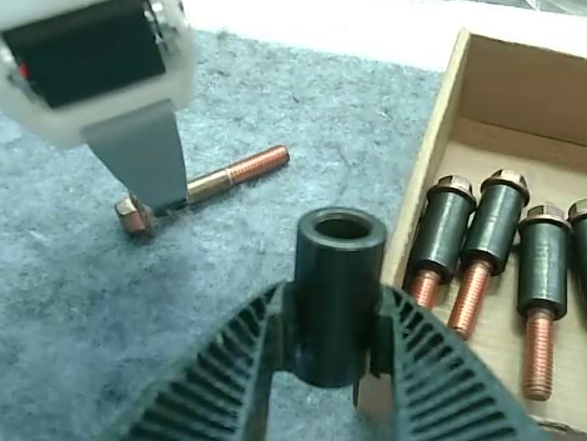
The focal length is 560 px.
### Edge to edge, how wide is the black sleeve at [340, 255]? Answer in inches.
0.7 inches

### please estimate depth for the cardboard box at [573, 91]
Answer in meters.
0.249 meters

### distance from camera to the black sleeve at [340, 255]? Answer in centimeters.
11.3 centimeters

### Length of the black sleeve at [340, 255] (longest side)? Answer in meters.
0.040 meters

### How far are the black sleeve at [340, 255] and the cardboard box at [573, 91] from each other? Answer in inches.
7.0 inches

